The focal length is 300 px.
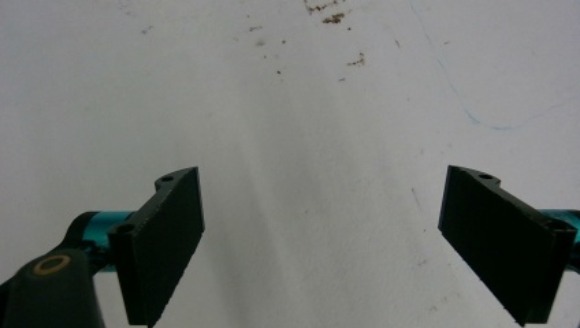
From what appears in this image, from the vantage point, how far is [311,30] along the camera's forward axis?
0.647ft

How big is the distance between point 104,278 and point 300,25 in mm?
187

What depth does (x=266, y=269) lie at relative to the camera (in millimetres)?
168

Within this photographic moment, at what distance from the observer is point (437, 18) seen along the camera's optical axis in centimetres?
21.8

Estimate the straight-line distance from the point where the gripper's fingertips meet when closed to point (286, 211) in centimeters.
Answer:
6.7

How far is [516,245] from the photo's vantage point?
7.2cm

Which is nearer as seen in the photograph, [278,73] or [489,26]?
[278,73]

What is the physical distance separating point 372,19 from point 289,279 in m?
0.181

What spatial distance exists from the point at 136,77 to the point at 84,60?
0.030 m

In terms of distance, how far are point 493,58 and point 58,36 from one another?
0.290 meters

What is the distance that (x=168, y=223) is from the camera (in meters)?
0.078

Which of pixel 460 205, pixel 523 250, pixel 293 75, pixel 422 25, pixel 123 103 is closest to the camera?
pixel 523 250

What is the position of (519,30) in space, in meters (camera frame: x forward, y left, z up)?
(0.230, -0.179, 0.104)

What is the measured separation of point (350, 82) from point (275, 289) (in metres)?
0.136

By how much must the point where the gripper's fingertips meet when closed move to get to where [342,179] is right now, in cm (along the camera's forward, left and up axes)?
(7.2, -2.4, -0.3)

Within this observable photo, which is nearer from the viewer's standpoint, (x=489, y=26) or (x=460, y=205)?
(x=460, y=205)

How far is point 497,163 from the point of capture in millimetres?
207

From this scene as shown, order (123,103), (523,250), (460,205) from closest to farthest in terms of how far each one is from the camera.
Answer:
1. (523,250)
2. (460,205)
3. (123,103)

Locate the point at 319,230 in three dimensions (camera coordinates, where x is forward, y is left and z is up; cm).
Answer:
(17.7, -1.8, -3.9)

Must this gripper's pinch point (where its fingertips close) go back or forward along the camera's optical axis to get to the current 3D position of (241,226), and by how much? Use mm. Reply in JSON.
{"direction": "forward", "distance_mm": 57}

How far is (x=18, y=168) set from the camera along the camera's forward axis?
155mm

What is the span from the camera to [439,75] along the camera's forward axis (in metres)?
0.210

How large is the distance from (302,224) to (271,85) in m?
0.088

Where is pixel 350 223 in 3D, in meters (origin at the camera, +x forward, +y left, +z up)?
(0.181, -0.037, -0.036)

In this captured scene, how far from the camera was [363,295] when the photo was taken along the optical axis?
17.5 cm

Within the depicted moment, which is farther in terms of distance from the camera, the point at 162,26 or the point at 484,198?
the point at 162,26

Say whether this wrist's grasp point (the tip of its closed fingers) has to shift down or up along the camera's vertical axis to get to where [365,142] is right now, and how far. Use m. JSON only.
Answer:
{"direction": "up", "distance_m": 0.020}
